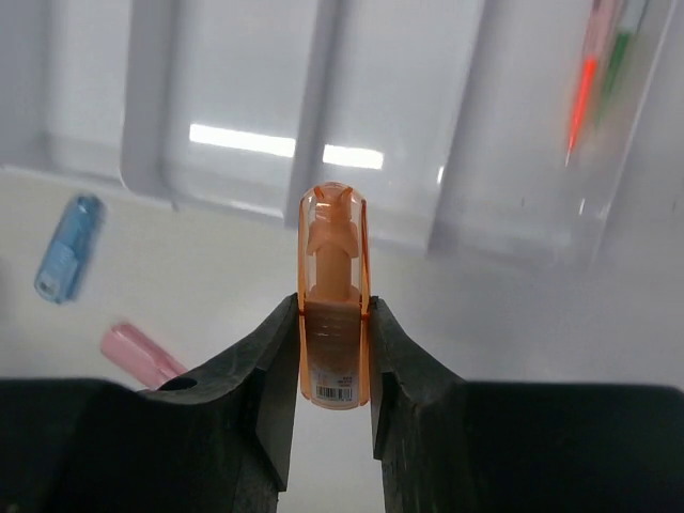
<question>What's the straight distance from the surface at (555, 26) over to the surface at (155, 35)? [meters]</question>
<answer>0.224</answer>
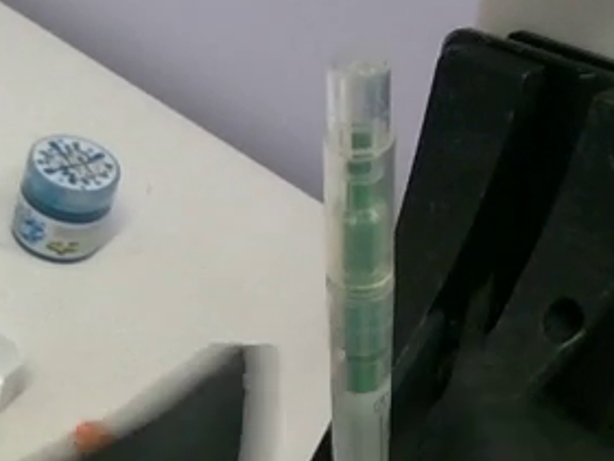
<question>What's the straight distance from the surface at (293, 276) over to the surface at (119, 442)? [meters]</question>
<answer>0.640</answer>
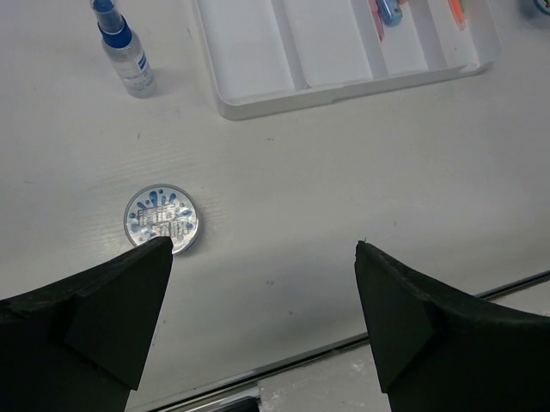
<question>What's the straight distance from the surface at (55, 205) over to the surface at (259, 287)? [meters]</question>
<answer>0.226</answer>
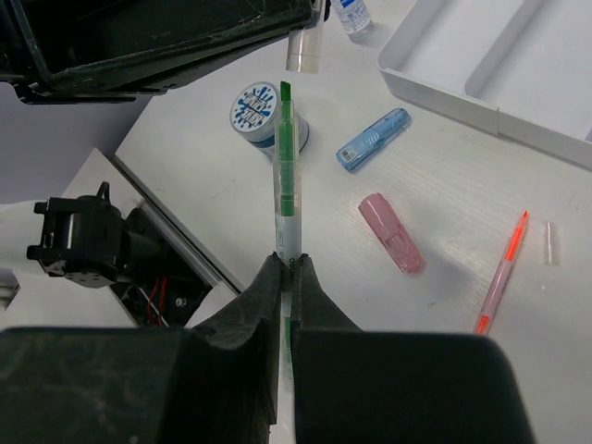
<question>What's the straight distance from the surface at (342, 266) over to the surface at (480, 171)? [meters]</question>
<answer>0.155</answer>
